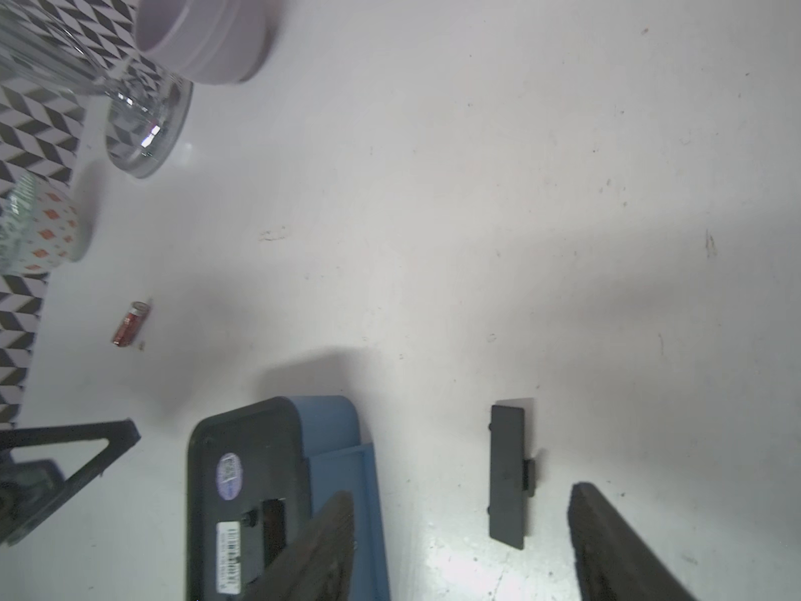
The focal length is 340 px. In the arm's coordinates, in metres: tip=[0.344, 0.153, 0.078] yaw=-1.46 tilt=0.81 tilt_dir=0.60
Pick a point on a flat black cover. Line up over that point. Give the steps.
Flat black cover: pixel (508, 477)
Going straight down, the gripper lands at: (493, 461)
Error right in the image ≈ 0.006 m
Error up in the image ≈ -0.006 m
Image right, in the arm's axes = (cos(yaw), sin(yaw)) = (cos(-1.46), sin(-1.46)) = (0.111, -0.994)
Image up, in the arm's axes = (-sin(yaw), cos(yaw)) = (0.994, 0.111)
Move = error right × image right + error up × image up = 0.006 × (0.111, -0.994) + (-0.006) × (0.994, 0.111) = (-0.005, -0.007) m
New position = tip + move = (0.344, 0.153) + (-0.005, -0.007) = (0.339, 0.146) m
Distance to move = √((-0.005)² + (-0.007)²) = 0.009 m
Already lined up (within 0.02 m)? 0.009 < 0.02, so yes
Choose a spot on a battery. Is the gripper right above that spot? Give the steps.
Battery: pixel (131, 323)
Going straight down, the gripper lands at: (493, 461)
Error right in the image ≈ -0.342 m
Error up in the image ≈ 0.084 m
Image right, in the arm's axes = (cos(yaw), sin(yaw)) = (cos(-1.46), sin(-1.46)) = (0.111, -0.994)
Image up, in the arm's axes = (-sin(yaw), cos(yaw)) = (0.994, 0.111)
Move = error right × image right + error up × image up = -0.342 × (0.111, -0.994) + 0.084 × (0.994, 0.111) = (0.046, 0.349) m
New position = tip + move = (0.344, 0.153) + (0.046, 0.349) = (0.390, 0.502) m
Distance to move = √(0.046² + 0.349²) = 0.352 m
Lined up (within 0.02 m)? 0.352 ≥ 0.02, so no
